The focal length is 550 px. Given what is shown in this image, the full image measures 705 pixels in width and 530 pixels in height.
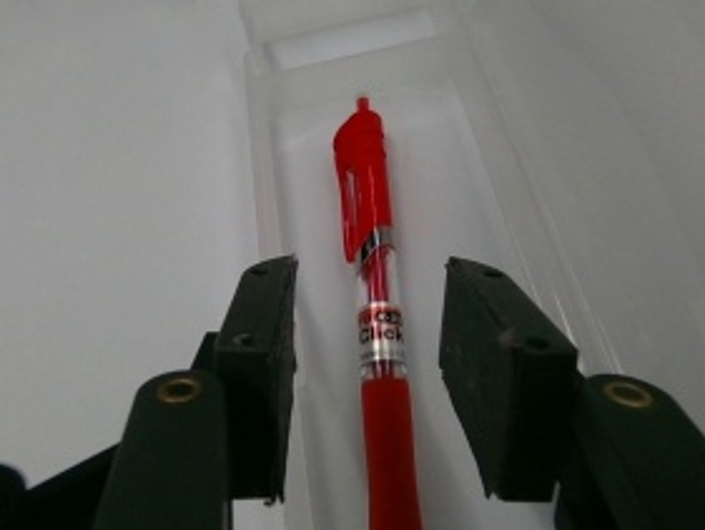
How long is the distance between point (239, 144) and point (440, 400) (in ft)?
0.36

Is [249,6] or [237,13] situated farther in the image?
[237,13]

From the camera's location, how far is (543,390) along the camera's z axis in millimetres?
74

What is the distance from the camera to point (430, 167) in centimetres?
17.5

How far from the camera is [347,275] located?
0.16 meters

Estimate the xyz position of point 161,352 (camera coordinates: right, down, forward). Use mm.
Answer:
(-55, 25, 155)

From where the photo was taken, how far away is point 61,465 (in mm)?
142

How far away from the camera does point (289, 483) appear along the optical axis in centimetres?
13.5

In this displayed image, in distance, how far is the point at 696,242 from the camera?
15.3cm

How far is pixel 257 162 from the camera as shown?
184 millimetres

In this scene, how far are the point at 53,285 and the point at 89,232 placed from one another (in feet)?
0.07

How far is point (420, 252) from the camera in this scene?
0.528ft

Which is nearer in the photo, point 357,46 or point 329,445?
point 329,445

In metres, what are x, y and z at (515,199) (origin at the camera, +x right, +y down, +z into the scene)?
(0.048, -0.019, 0.165)

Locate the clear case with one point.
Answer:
(287, 149)

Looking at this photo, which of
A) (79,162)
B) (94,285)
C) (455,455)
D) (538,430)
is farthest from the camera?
(79,162)

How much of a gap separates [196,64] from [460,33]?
101 mm

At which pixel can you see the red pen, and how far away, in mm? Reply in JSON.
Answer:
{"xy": [377, 337], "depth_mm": 140}

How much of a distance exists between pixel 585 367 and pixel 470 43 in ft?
0.40
